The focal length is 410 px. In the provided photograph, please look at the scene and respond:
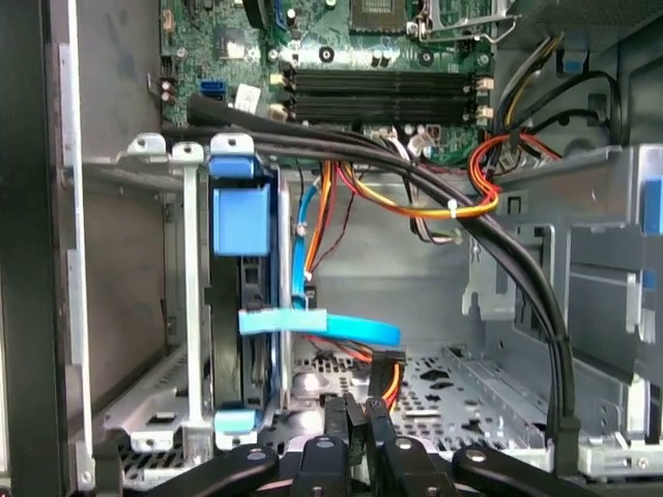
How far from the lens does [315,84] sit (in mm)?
297

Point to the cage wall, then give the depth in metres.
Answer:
(135, 259), 0.261 metres

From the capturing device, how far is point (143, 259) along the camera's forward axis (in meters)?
0.27

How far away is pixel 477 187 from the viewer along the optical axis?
0.27 meters

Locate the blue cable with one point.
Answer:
(332, 327)

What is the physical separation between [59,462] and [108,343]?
0.235ft

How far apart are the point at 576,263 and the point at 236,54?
262mm

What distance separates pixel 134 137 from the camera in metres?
0.26

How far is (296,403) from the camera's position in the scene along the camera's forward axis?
227mm

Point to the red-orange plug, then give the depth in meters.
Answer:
(388,374), 0.194 meters

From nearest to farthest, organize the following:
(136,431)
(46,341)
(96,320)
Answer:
1. (46,341)
2. (136,431)
3. (96,320)

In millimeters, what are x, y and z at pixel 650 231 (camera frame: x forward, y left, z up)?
(165, -129, 9)

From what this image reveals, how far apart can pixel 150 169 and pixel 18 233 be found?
6.0cm

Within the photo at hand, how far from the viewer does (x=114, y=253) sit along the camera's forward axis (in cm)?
23.4

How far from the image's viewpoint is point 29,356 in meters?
0.15

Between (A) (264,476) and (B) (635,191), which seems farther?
(B) (635,191)

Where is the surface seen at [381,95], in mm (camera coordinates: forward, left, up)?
(301, -37, 116)

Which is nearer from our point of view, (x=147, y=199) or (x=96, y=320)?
(x=96, y=320)

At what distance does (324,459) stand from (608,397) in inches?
6.15

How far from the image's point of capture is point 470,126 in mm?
311
